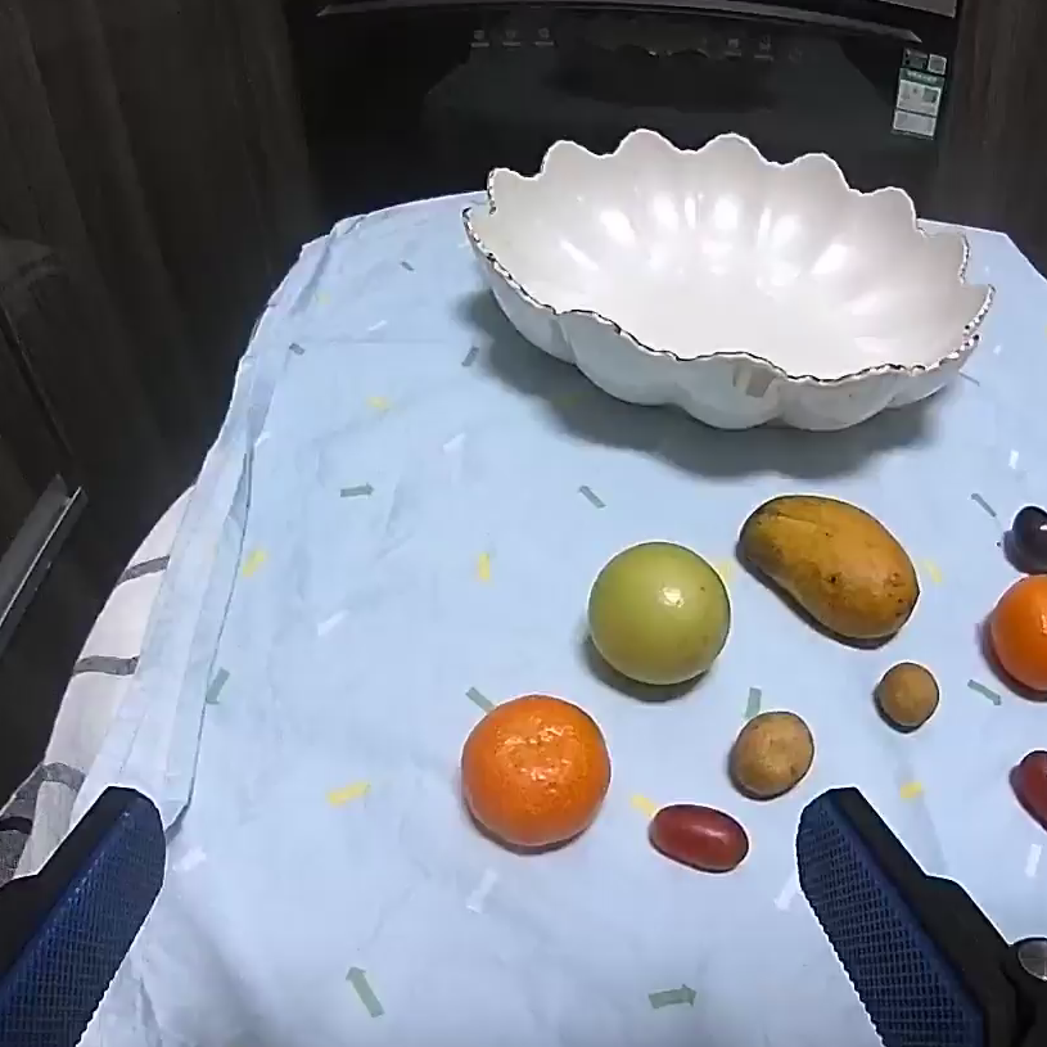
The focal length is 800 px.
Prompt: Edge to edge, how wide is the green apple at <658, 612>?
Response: 4.8 cm.

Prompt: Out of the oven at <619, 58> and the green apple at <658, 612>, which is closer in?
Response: The green apple.

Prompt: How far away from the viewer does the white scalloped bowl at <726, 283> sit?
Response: 44.9 cm.

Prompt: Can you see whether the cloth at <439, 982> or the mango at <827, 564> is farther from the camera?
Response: The mango.

